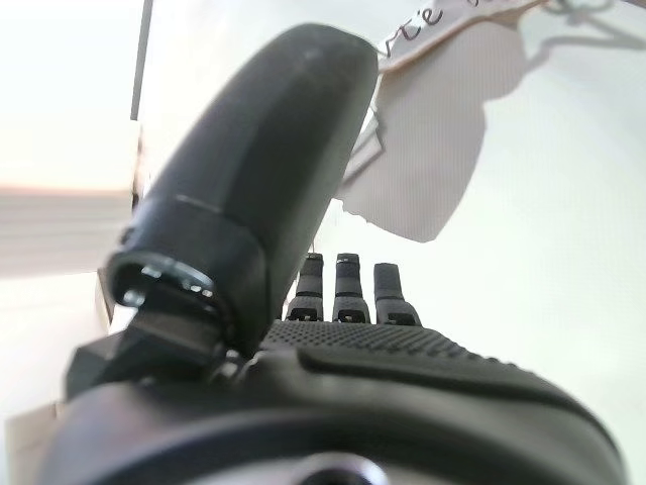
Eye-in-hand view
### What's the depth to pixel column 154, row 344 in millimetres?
47mm

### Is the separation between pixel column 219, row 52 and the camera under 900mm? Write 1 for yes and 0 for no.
1

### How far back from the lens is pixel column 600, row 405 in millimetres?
188mm

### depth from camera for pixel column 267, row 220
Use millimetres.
55mm

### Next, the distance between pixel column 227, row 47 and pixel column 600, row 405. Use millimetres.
659mm

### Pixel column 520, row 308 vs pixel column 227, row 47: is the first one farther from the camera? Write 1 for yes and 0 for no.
0

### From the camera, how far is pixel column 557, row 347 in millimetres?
205mm

